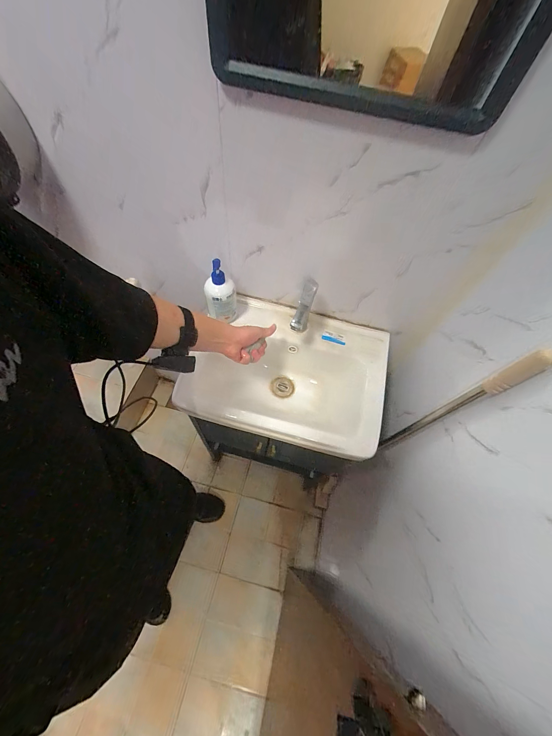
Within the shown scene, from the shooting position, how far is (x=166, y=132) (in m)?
0.522

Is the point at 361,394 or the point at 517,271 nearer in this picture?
the point at 517,271

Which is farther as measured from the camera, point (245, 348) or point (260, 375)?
point (260, 375)

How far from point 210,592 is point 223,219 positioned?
135.4cm

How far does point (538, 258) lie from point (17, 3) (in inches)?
35.75

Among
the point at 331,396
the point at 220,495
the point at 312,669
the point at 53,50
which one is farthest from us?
the point at 220,495

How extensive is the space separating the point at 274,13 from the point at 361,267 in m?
0.426

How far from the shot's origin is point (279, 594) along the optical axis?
3.709ft

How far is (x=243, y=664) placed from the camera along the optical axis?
3.405 feet

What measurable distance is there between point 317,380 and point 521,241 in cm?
51.6

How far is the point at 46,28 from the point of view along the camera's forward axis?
0.423 metres

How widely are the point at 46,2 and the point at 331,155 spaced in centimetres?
46.1

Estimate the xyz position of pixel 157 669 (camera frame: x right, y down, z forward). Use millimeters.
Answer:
(-434, 1109, 1030)

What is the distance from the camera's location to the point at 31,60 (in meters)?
0.460

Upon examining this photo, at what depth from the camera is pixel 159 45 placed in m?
0.417

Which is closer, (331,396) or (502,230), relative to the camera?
(502,230)

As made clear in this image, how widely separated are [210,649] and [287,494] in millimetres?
613

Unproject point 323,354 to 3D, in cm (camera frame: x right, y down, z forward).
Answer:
(13.0, -3.6, 76.6)

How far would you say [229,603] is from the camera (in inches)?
44.28

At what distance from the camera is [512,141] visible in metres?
0.402

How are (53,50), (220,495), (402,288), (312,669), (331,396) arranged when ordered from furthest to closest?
1. (220,495)
2. (312,669)
3. (331,396)
4. (402,288)
5. (53,50)

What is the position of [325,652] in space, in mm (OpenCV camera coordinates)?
(179, 1026, 1011)

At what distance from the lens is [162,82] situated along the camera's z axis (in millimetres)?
459
